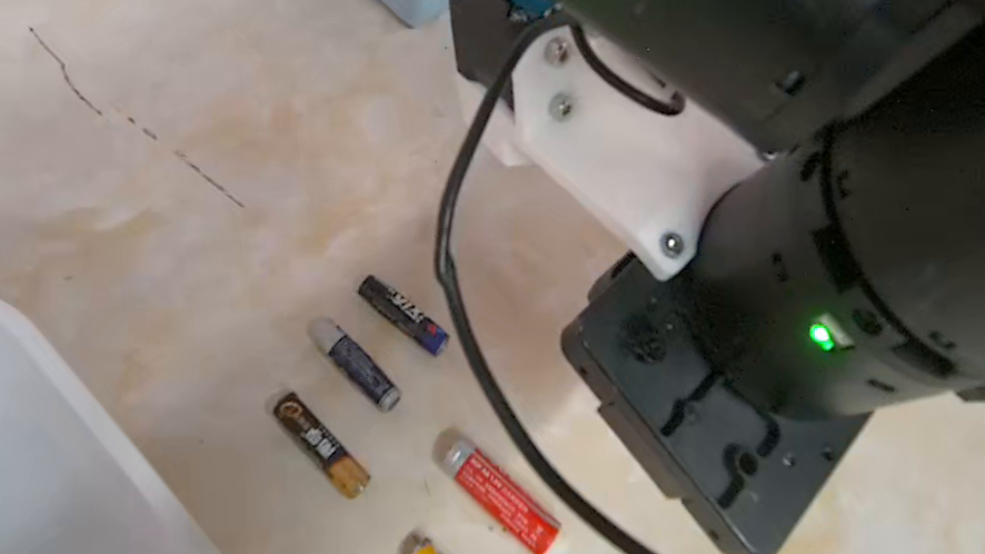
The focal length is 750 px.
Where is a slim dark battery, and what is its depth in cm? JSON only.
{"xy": [375, 292], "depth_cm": 31.1}
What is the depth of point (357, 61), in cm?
39.1
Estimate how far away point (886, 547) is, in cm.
29.6
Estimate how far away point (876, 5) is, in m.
0.090
